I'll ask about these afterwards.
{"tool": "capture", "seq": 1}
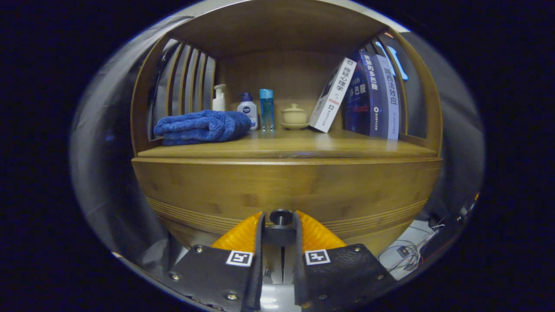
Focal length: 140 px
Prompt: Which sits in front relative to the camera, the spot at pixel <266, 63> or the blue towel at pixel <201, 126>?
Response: blue towel at pixel <201, 126>

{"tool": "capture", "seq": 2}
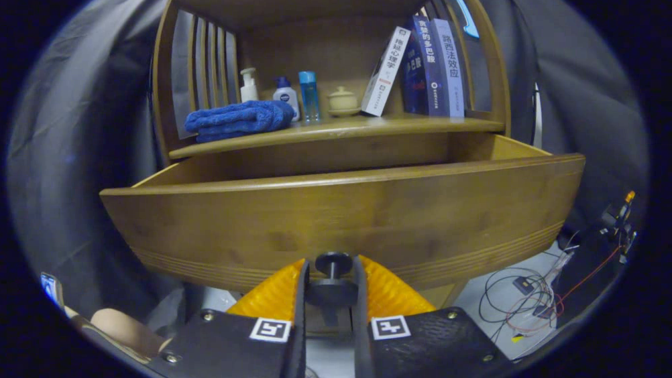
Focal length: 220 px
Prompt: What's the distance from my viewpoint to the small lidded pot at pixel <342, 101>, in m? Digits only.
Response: 0.461

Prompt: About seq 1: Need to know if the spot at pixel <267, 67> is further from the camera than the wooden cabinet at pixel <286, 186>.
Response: yes

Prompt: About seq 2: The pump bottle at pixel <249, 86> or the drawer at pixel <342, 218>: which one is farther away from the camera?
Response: pump bottle

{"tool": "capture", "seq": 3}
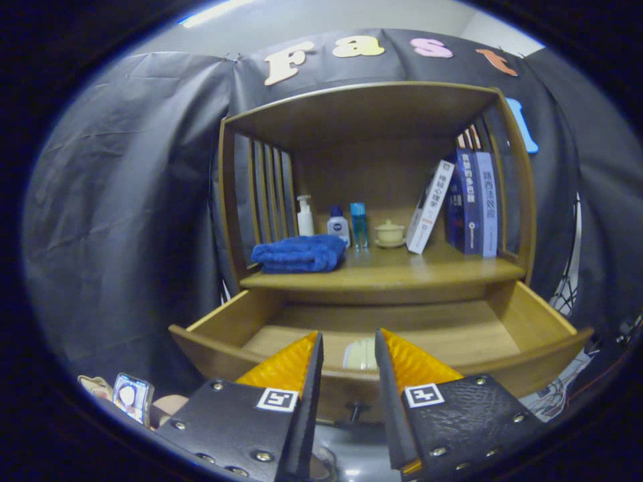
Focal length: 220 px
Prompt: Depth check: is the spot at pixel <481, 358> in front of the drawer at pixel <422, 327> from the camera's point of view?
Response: yes

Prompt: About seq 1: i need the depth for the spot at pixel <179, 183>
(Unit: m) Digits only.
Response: 0.146

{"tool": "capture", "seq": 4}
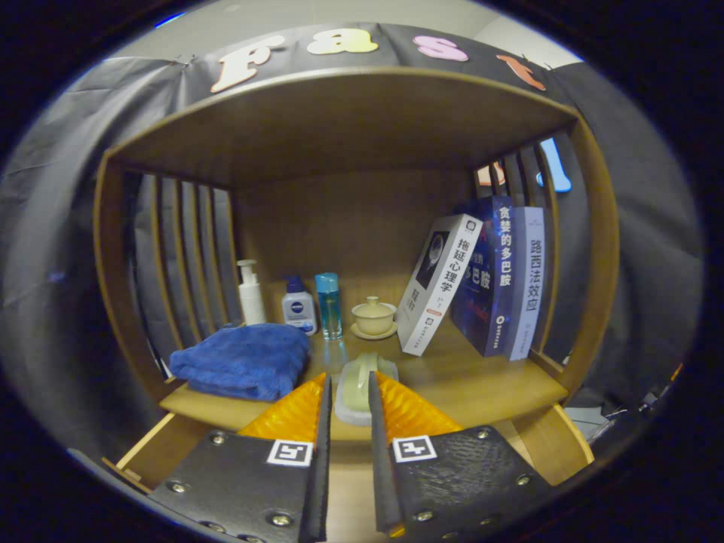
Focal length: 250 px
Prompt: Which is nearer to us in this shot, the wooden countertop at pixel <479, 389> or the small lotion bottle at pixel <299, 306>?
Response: wooden countertop

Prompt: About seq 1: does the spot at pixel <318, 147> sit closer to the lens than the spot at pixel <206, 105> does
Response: yes

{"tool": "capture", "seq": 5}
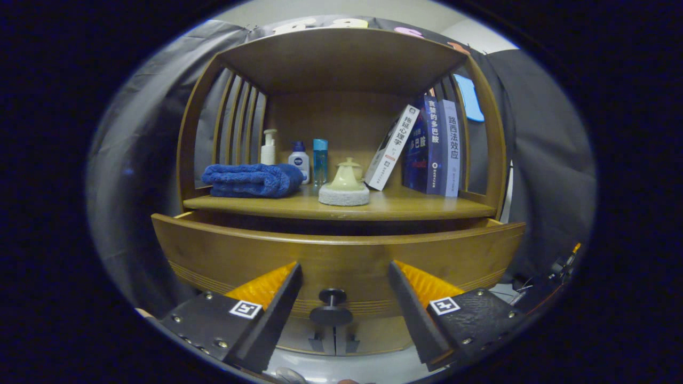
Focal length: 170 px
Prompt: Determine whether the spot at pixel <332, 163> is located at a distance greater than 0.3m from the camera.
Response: yes

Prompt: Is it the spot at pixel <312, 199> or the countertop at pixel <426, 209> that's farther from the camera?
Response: spot at pixel <312, 199>

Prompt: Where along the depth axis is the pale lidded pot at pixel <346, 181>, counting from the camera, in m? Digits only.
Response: 0.239

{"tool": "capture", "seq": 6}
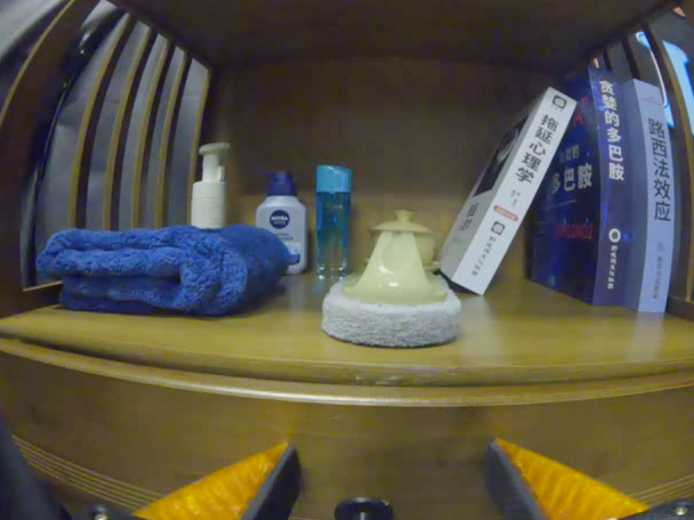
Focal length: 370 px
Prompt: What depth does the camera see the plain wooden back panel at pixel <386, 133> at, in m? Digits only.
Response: 0.481

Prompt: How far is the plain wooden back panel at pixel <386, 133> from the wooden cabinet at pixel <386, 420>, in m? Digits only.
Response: 0.445

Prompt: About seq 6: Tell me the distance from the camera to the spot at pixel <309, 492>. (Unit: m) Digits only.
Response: 0.129

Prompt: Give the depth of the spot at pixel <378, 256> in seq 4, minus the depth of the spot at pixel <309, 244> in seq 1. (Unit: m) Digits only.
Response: 0.419

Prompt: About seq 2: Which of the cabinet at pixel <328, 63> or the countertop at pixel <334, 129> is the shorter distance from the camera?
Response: countertop

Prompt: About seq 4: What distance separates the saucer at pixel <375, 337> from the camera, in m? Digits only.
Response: 0.416

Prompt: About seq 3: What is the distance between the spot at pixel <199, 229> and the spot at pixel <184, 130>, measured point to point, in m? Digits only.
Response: 0.474

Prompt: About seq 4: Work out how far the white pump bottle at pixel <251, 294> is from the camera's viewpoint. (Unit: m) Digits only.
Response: 0.433

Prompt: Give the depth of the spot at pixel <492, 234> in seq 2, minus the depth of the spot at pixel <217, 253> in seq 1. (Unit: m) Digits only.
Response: 0.081

